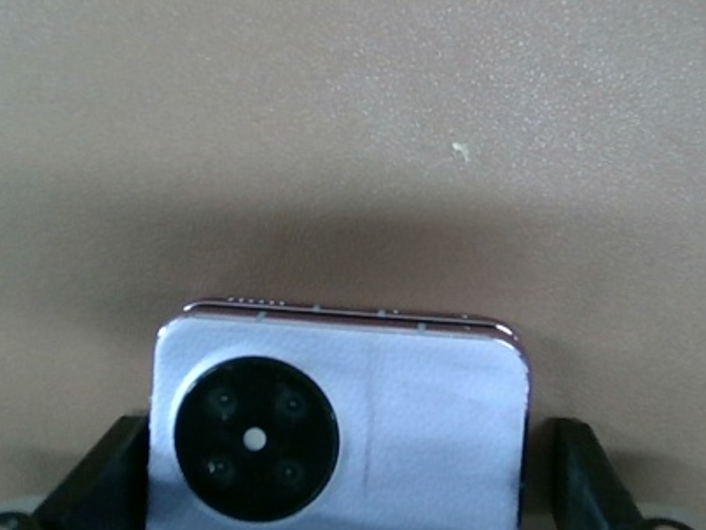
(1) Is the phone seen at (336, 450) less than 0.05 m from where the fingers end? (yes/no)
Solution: Yes.
